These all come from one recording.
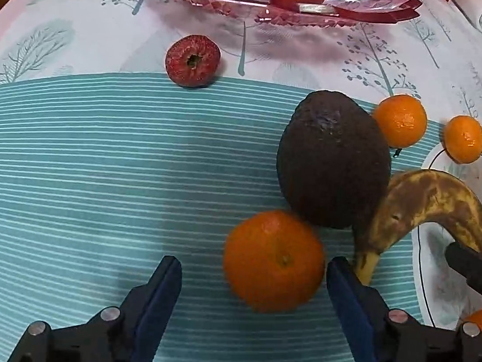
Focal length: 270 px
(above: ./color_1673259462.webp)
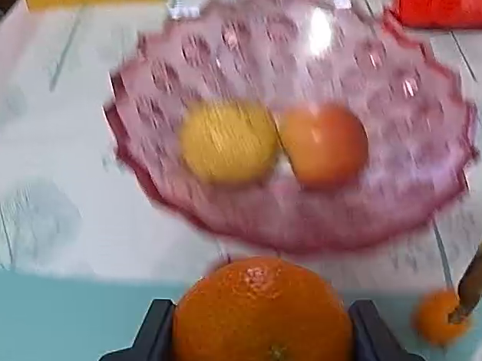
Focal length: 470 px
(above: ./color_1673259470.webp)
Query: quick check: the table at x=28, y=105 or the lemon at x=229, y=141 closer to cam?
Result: the lemon
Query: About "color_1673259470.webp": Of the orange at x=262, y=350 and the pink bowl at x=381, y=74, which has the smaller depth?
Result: the orange
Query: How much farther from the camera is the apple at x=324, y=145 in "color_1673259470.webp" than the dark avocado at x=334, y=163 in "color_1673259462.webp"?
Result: 21.6 cm
